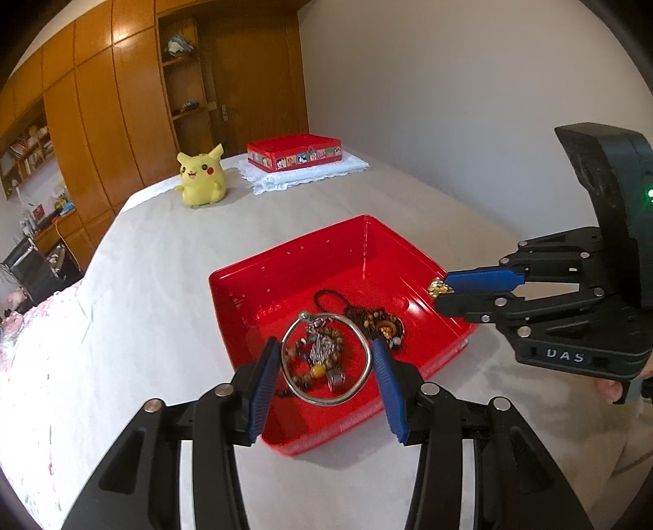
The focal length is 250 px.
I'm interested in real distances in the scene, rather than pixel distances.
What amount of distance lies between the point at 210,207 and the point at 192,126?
1761mm

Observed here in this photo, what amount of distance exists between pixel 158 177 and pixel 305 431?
6.935 feet

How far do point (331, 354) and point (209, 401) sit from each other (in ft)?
0.668

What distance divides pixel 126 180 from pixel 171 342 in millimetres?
1983

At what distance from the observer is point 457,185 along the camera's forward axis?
3.552 feet

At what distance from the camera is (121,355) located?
0.894 ft

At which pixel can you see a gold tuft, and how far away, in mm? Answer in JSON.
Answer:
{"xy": [440, 287], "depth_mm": 160}

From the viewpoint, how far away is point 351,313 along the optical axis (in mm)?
313

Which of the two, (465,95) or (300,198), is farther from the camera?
(465,95)

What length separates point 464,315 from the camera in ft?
0.434

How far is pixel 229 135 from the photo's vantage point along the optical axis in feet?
6.921

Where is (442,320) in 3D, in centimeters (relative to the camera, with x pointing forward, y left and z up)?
(30.0, -15.1, -5.6)

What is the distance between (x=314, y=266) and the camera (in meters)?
0.371

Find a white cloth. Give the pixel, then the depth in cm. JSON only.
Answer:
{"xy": [310, 173], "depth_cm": 64.3}

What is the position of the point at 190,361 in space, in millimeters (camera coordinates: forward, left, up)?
(273, 173, -108)

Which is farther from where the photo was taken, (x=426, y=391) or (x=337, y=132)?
(x=337, y=132)

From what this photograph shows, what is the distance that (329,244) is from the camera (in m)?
0.367

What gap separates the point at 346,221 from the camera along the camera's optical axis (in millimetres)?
357

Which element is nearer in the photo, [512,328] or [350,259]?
[512,328]
